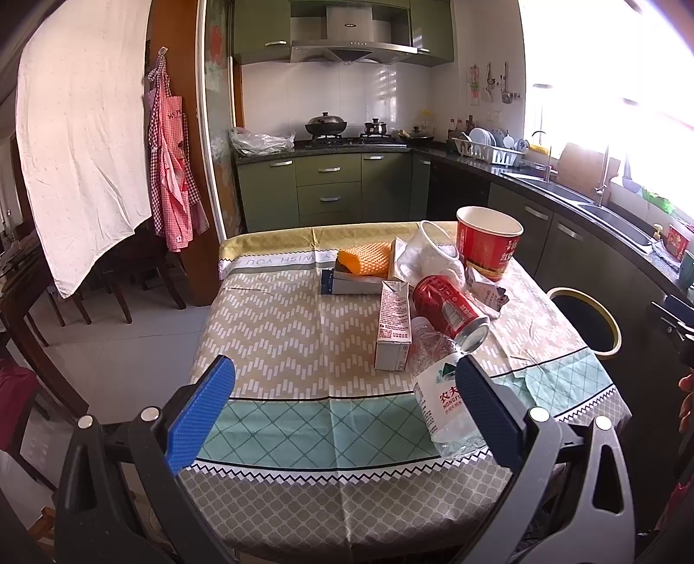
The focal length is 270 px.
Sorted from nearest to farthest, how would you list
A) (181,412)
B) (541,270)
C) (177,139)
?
(181,412) < (541,270) < (177,139)

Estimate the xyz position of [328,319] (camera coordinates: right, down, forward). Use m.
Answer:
(-0.023, 0.050, 0.376)

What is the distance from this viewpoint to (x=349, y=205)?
190.8 centimetres

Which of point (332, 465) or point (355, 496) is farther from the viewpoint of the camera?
point (332, 465)

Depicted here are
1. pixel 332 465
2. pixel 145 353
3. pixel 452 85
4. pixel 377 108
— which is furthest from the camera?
pixel 377 108

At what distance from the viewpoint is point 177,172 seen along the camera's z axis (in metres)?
0.998

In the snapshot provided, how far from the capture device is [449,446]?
186 millimetres

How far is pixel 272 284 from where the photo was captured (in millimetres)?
454

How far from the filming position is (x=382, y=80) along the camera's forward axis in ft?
5.920

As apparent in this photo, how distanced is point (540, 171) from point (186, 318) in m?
2.264

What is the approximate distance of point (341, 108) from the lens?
190.4 centimetres

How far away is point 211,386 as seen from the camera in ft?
0.279

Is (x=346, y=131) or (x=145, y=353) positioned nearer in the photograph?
(x=145, y=353)

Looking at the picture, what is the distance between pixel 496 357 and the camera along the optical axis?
0.302 meters

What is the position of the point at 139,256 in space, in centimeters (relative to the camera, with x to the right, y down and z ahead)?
(-122.7, -16.4, 125.2)

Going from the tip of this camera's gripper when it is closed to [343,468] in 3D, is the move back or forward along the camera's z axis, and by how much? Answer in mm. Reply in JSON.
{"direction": "forward", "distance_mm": 74}

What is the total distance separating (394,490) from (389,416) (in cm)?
8.2

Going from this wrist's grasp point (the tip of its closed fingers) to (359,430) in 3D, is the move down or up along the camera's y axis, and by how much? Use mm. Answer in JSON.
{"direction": "down", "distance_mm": 112}

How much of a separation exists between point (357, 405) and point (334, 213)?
5.858 ft

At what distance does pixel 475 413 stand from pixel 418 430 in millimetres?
182

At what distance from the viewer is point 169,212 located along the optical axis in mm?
1033

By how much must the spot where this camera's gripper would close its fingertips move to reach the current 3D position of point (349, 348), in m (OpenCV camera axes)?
(0.007, 0.047, 0.203)

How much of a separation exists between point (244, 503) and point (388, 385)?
0.200 m

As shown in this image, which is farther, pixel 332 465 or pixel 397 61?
pixel 397 61

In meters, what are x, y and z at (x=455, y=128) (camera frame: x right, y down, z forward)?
(0.892, -1.251, 1.755)

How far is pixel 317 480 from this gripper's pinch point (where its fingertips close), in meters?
0.159

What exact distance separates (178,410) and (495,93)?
2166mm
